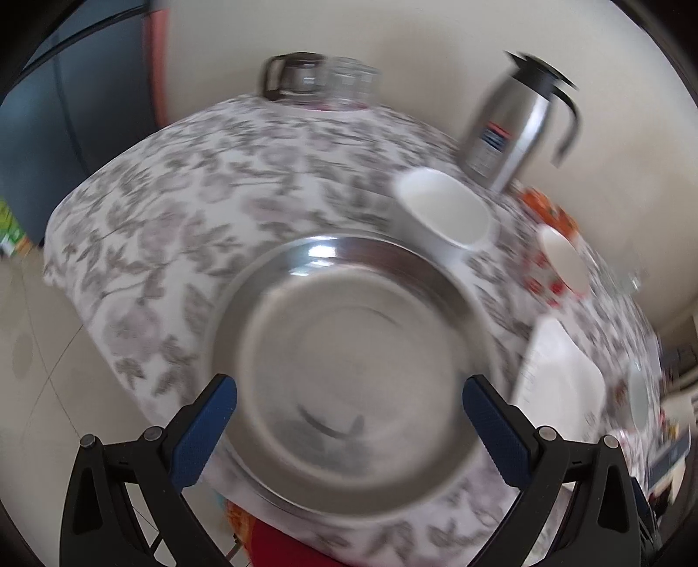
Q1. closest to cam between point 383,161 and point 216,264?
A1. point 216,264

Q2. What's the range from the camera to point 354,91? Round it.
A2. 42 centimetres

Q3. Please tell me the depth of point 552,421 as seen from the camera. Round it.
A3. 21 centimetres

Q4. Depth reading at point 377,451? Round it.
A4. 18 centimetres

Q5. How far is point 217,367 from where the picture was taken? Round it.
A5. 17 centimetres

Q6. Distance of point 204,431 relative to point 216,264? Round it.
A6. 19 centimetres

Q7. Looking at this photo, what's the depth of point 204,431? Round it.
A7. 8 centimetres

